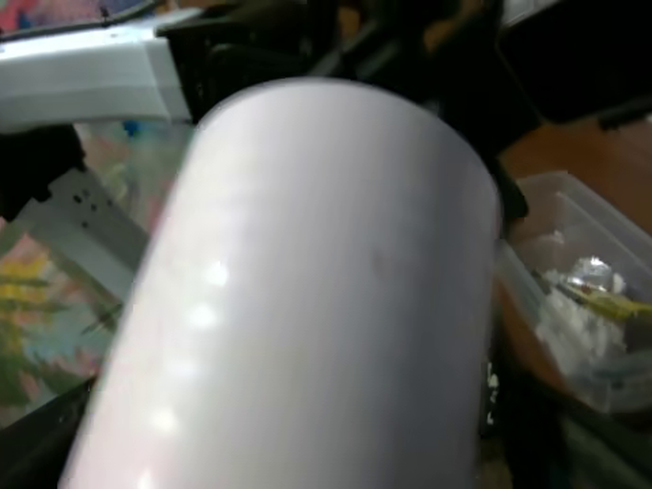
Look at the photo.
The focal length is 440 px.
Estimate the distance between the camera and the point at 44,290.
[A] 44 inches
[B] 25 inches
A
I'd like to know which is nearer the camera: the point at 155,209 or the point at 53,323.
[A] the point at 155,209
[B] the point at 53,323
A
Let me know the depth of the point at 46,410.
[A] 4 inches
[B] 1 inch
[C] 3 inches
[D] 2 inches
C
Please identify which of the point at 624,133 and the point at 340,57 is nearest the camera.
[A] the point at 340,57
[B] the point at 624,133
A
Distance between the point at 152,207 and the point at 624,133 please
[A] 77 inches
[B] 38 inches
B
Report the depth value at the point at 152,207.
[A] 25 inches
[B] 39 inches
B
